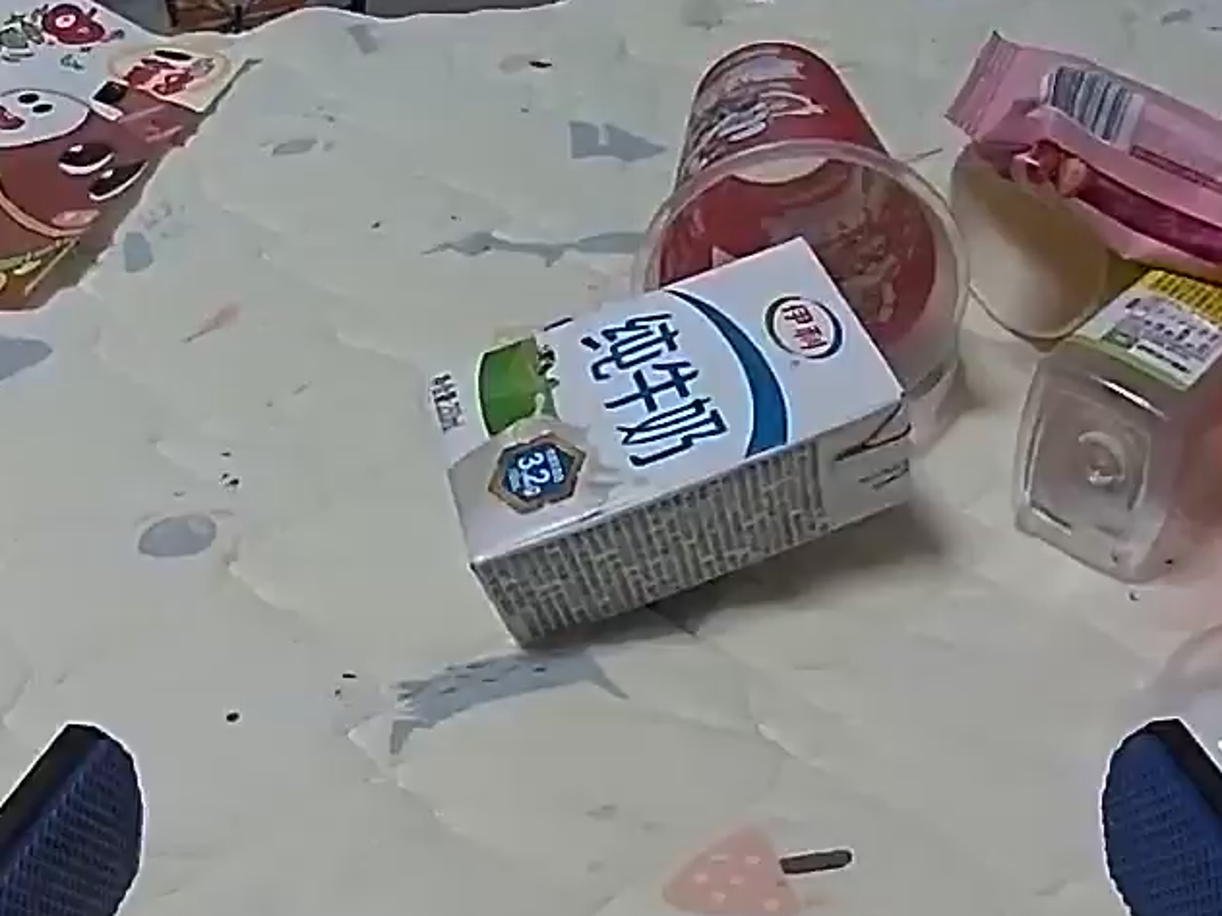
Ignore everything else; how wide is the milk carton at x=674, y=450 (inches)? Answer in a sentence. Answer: Measured across, the milk carton at x=674, y=450 comes to 2.9 in.
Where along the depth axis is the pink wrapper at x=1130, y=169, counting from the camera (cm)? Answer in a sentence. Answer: Seen from the camera, the pink wrapper at x=1130, y=169 lies at a depth of 30.9 cm.
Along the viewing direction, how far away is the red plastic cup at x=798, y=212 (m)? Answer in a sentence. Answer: The camera sees the red plastic cup at x=798, y=212 at a depth of 0.307 m.
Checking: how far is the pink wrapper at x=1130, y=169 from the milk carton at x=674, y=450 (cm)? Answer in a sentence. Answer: The direct distance between the pink wrapper at x=1130, y=169 and the milk carton at x=674, y=450 works out to 15.7 cm.
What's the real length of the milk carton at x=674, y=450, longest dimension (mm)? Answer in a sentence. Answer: From one end to the other, the milk carton at x=674, y=450 is roughly 106 mm.
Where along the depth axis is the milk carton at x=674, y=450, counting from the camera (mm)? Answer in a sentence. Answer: Measured from the camera, the milk carton at x=674, y=450 is 271 mm away.
